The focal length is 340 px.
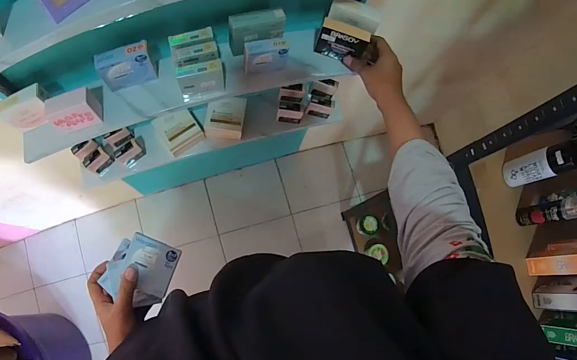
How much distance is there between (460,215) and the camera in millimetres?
345

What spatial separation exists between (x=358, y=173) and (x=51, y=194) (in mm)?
1184

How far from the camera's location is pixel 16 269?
114.0 centimetres

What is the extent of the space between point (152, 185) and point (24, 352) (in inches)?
31.05

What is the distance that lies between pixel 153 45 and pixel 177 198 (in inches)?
35.96

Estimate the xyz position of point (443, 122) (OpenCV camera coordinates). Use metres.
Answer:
(0.692, -0.274, 1.411)

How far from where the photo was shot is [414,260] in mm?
340

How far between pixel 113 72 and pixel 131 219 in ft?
3.200

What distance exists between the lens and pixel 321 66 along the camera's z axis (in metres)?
0.555

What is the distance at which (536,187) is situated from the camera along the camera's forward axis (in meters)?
0.569

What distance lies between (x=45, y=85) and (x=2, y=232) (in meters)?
1.170

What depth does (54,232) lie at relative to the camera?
122.8cm

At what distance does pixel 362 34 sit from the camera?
0.489m

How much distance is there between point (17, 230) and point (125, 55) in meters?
1.278

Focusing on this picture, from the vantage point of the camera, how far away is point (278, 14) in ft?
1.537

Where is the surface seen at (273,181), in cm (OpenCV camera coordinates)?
(-6.0, 0.4, 138.9)

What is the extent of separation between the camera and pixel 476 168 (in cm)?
55.3

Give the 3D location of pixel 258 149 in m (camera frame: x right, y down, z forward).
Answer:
(-0.121, -0.123, 1.393)
